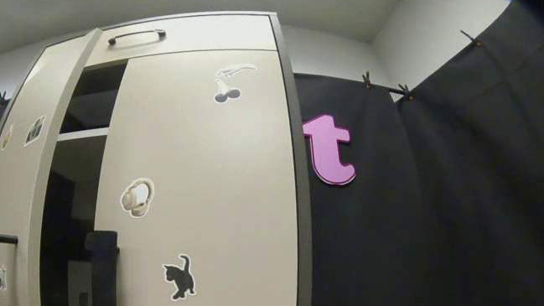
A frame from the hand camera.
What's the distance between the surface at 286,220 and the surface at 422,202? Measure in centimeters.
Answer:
Approximately 71.3cm.
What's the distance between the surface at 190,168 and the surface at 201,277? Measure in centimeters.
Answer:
Approximately 14.0cm.
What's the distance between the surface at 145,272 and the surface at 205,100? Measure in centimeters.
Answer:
Approximately 25.7cm.
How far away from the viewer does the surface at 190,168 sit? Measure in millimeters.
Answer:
Approximately 297mm.
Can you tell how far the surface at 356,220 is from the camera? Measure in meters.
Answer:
I'd estimate 0.762m.
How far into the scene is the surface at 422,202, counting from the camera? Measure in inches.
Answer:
Maybe 30.9in.
